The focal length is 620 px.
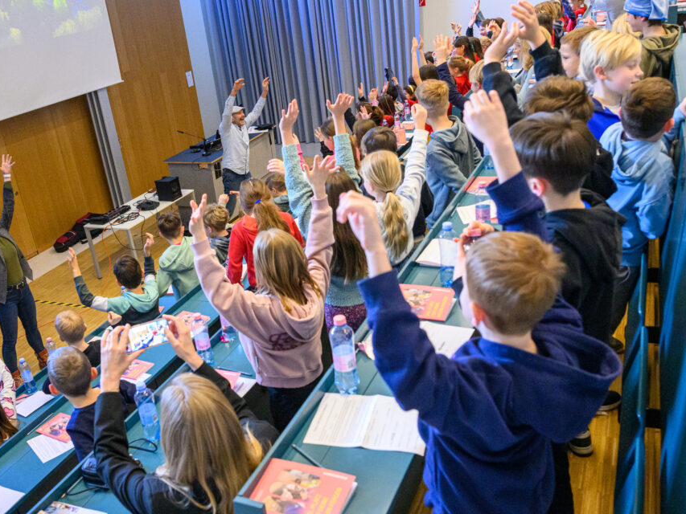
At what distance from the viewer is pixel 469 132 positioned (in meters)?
3.81

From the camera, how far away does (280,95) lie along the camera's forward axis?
32.5 ft

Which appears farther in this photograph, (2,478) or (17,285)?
(17,285)

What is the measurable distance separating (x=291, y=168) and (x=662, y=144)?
5.55ft

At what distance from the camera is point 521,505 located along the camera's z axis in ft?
4.64

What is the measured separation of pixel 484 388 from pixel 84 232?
692 centimetres

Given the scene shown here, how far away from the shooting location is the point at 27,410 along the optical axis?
2945 mm

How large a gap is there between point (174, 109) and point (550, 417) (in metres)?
8.56

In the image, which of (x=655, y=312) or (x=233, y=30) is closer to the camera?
(x=655, y=312)

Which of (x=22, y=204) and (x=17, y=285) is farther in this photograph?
(x=22, y=204)

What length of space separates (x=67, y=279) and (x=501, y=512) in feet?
19.0

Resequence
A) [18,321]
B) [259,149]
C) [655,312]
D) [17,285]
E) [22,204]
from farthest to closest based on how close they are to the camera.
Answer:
[259,149]
[22,204]
[18,321]
[17,285]
[655,312]

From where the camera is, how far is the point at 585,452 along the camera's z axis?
2433 millimetres

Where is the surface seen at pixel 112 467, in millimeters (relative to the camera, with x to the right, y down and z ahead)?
(-668, 612, 1736)

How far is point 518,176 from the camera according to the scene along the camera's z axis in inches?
63.5

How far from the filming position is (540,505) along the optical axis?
4.86 ft

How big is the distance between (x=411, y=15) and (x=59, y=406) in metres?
7.57

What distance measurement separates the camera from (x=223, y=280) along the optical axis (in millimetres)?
2154

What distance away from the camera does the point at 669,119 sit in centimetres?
239

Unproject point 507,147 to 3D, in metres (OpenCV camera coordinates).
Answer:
(0.40, -0.27, 1.59)

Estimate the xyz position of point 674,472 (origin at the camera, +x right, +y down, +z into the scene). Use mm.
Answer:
(795, 523, 1596)

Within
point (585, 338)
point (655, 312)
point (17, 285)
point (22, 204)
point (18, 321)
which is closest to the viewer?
point (585, 338)

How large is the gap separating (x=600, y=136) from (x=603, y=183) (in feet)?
1.82
